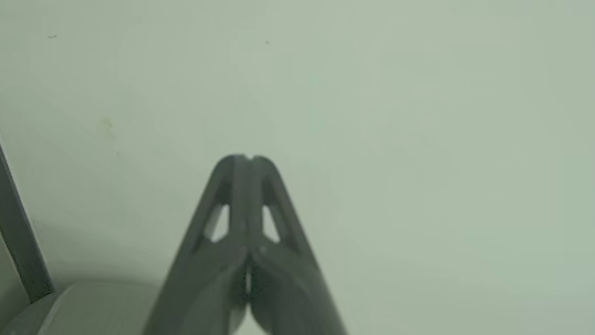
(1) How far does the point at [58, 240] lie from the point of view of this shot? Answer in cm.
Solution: approx. 72.2 cm
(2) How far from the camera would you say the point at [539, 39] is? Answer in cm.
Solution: approx. 47.8 cm
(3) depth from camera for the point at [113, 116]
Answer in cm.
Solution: approx. 62.1 cm
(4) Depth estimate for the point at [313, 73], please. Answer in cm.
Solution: approx. 52.8 cm
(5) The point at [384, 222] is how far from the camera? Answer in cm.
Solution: approx. 59.8 cm
